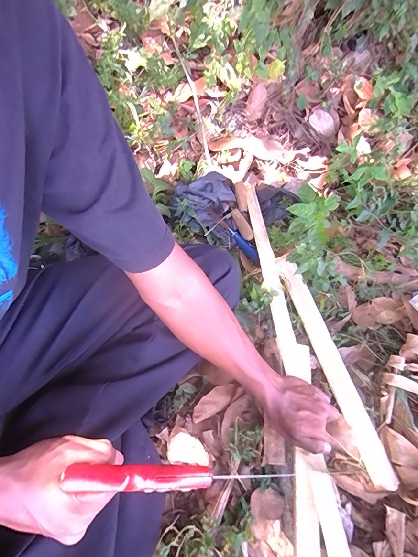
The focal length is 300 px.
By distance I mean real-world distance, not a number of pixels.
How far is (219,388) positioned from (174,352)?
158 mm

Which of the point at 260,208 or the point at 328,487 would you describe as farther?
the point at 260,208

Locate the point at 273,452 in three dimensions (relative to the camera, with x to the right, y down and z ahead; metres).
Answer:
(0.105, 0.283, 0.494)

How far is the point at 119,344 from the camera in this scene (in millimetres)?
427

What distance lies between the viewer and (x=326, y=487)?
0.428 meters

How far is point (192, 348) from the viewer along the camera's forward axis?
41.6cm

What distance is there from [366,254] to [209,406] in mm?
532

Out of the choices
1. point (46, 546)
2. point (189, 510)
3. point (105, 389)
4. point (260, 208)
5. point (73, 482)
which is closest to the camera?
point (73, 482)

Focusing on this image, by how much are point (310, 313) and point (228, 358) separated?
12.36 inches

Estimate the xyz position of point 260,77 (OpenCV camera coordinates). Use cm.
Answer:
(14.2, -55.3, 83.5)

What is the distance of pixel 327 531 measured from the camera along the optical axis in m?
0.409

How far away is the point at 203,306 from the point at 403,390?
43.8cm

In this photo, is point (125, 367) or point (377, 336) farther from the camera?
point (377, 336)

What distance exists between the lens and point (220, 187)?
71.5cm

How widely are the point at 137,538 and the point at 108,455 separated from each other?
17.7 cm

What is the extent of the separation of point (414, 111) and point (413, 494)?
0.927 meters

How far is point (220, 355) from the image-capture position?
0.414 meters

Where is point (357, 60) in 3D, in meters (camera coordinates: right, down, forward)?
(0.462, -0.679, 0.947)

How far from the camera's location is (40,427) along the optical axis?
0.398 m

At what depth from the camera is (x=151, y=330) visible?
16.33 inches

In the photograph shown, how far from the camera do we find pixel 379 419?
0.557 metres

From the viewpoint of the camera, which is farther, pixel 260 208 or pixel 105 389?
pixel 260 208

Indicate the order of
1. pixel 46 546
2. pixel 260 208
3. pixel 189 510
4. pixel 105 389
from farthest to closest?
pixel 260 208 > pixel 189 510 > pixel 105 389 > pixel 46 546
